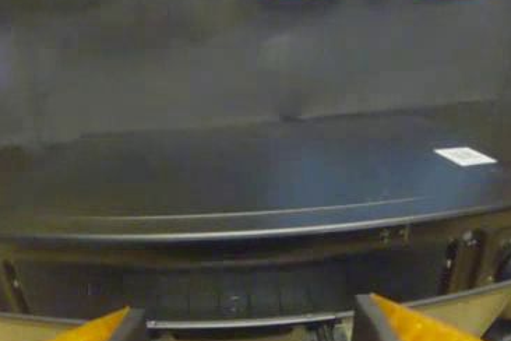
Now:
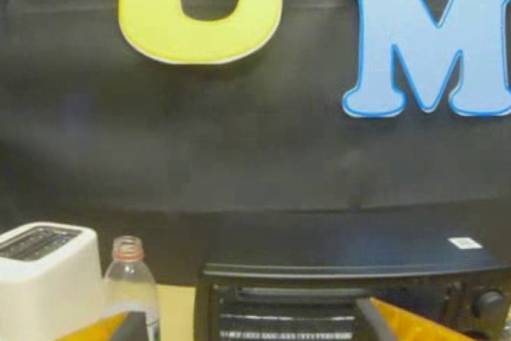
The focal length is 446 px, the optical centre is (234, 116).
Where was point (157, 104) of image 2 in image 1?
[12, 6]
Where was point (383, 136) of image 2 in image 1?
[318, 18]
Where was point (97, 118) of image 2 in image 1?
out of view
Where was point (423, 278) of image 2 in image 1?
[415, 225]
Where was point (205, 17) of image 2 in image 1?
out of view
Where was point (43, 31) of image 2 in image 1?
out of view
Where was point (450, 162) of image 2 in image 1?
[416, 53]
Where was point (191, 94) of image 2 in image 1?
out of view
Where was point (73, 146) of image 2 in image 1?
out of view
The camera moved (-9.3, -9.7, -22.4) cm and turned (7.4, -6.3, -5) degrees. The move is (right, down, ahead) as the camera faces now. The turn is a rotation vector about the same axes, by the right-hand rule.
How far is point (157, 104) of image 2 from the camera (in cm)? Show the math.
Match in image 1: (12, 6)
Lens distortion: too large to triangulate
Estimated depth ≈ 78.1 cm
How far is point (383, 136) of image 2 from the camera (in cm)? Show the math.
Match in image 1: (318, 18)
Lens distortion: too large to triangulate
Estimated depth ≈ 76.2 cm
